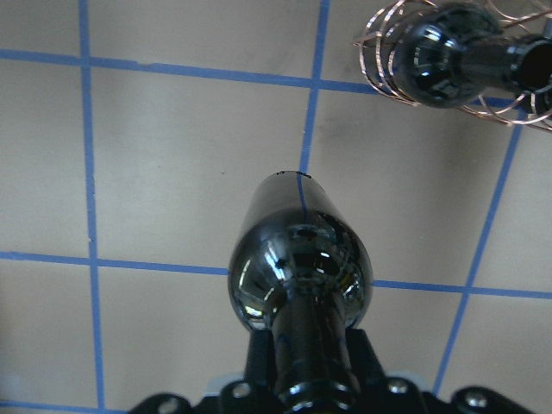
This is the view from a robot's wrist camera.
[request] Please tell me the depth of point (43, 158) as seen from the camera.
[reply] 45.1 cm.
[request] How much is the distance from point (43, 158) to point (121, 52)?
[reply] 15.2 cm.
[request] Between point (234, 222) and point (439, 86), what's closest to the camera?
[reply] Point (439, 86).
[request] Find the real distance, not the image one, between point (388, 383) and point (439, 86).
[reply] 21.8 cm.
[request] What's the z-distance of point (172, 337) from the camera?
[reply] 53.9 cm.
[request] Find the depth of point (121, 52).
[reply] 41.6 cm.
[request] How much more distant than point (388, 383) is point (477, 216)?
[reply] 37.6 cm.
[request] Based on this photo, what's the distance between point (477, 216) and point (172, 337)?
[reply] 42.5 cm.
